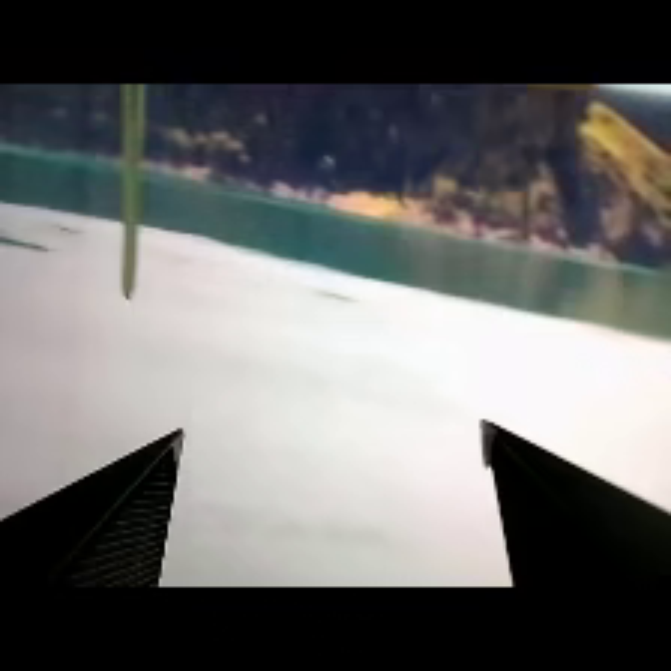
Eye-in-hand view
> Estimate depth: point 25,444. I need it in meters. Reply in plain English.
In camera coordinates, point 25,444 has a depth of 0.393 m.
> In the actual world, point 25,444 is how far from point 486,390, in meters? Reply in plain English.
In the real scene, point 25,444 and point 486,390 are separated by 0.247 m, point to point.
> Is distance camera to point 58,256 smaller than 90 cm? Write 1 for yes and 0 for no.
1
